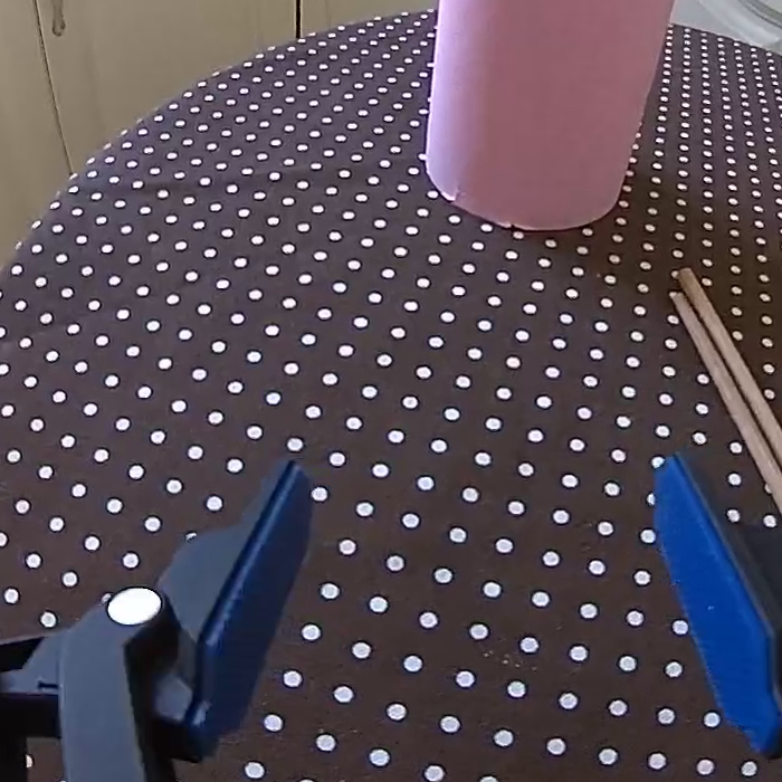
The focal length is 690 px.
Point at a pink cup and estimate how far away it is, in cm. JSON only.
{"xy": [551, 24], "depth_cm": 19.6}
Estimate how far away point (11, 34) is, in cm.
65.3
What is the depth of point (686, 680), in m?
0.14
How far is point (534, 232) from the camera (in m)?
0.25
